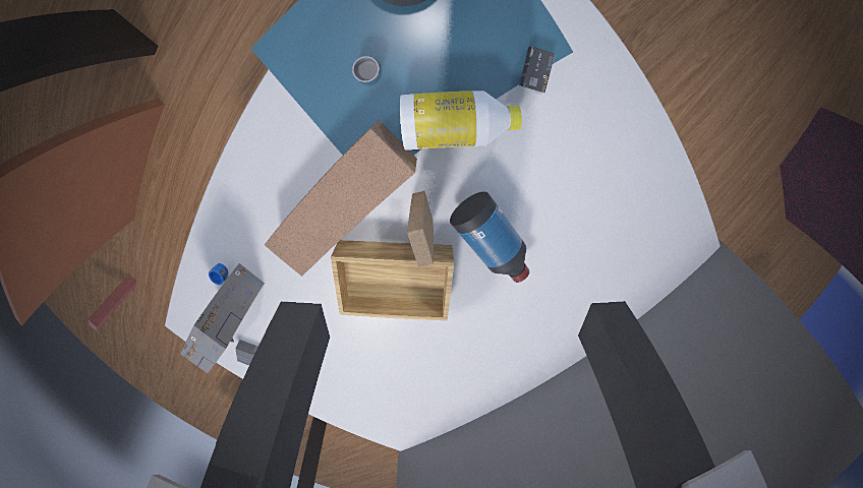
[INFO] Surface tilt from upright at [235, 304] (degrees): 0
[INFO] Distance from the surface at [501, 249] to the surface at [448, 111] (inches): 7.4
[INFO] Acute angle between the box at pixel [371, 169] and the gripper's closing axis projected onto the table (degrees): 43
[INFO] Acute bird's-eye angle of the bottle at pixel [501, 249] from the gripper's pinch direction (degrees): 51
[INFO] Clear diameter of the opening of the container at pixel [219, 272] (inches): 1.1
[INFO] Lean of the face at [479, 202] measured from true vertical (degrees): 0
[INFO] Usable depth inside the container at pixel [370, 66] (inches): 0.9
